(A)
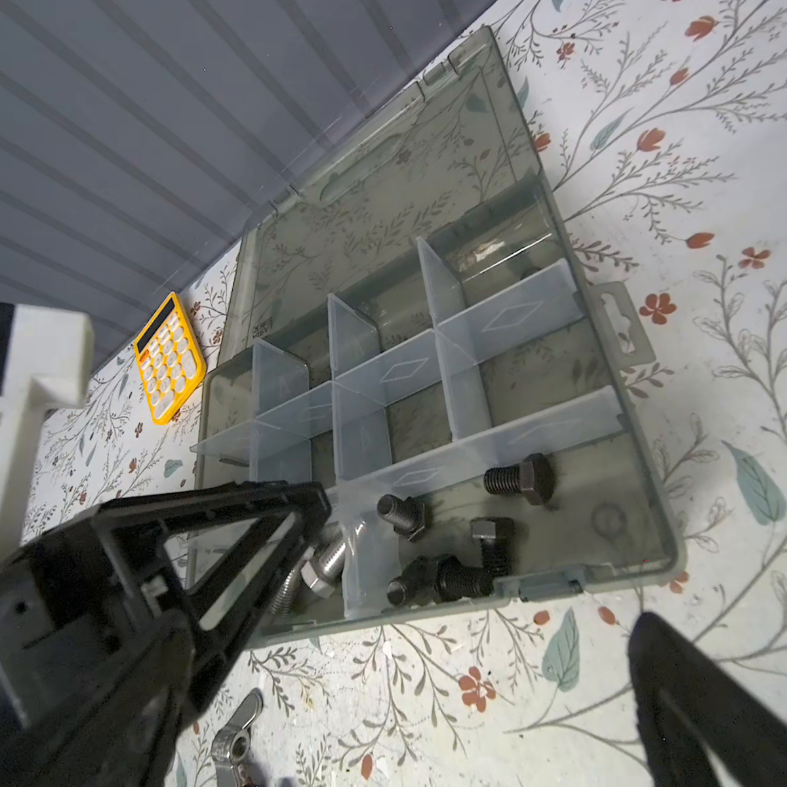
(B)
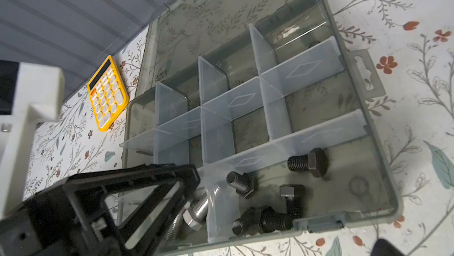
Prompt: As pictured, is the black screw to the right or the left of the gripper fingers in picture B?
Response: Right

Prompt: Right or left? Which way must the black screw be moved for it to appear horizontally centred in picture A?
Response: Left

